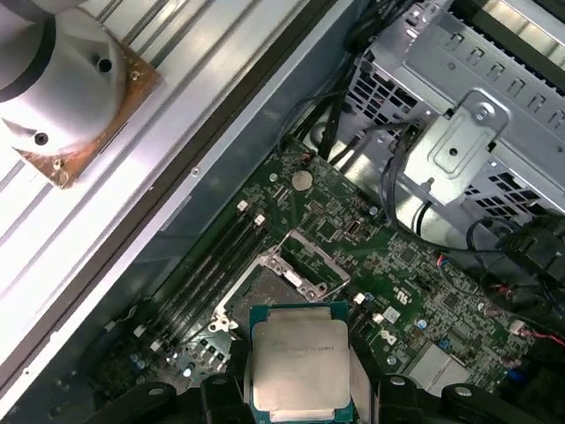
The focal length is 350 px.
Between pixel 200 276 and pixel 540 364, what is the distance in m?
0.314

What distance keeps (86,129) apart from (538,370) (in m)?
0.470

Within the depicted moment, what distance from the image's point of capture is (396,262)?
332 millimetres

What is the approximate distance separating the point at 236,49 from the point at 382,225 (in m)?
0.239

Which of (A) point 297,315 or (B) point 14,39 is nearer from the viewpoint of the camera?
(A) point 297,315

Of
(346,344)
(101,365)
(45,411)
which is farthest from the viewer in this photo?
(101,365)

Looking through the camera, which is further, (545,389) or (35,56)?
(545,389)

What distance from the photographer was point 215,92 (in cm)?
37.0

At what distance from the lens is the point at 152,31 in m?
0.376

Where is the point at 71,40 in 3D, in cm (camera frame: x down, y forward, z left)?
(-14.9, 29.4, 17.8)

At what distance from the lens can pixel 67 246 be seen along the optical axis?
359 mm

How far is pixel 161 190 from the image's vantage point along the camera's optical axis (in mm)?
187

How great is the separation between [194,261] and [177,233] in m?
0.073

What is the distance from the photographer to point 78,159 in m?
0.355

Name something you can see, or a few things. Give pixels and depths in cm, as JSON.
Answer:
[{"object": "cpu cover", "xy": [312, 258], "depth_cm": 33.3}]

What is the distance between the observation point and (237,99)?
0.190 metres

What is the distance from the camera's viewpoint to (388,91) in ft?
0.932

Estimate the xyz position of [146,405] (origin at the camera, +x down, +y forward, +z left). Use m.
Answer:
(0.053, 0.097, 0.038)
